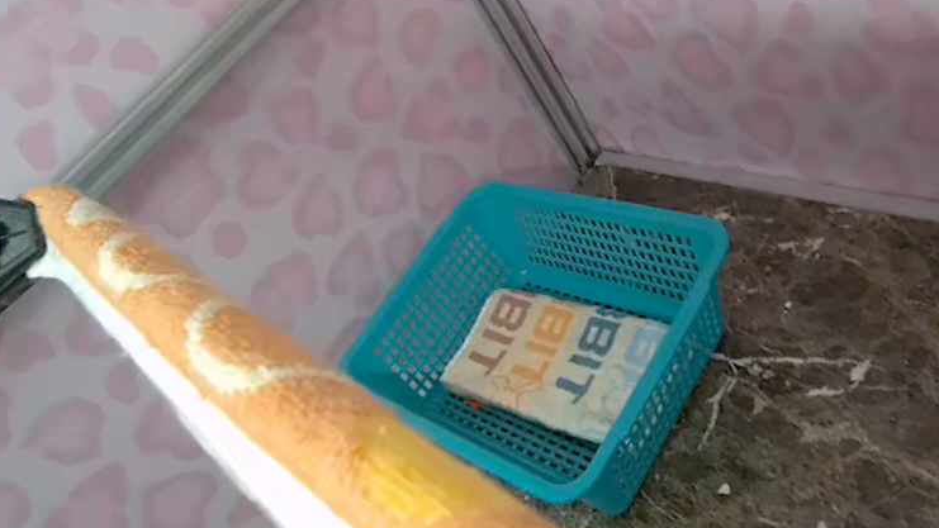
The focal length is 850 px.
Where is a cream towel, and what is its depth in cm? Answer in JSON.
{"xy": [565, 358], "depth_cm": 82.7}
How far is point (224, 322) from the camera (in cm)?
16.4
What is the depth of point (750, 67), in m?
0.823
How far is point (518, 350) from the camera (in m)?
0.864
